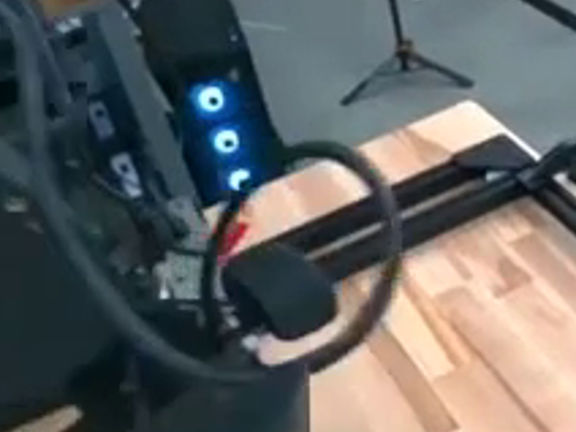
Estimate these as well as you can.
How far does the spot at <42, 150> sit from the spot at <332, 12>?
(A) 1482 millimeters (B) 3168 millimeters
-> (B) 3168 millimeters
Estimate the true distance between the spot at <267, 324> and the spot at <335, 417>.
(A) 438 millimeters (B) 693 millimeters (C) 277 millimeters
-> (C) 277 millimeters
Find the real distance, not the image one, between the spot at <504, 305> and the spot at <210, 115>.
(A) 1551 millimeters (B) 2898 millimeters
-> (A) 1551 millimeters
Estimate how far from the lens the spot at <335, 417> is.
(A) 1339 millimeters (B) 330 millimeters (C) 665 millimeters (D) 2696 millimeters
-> (C) 665 millimeters
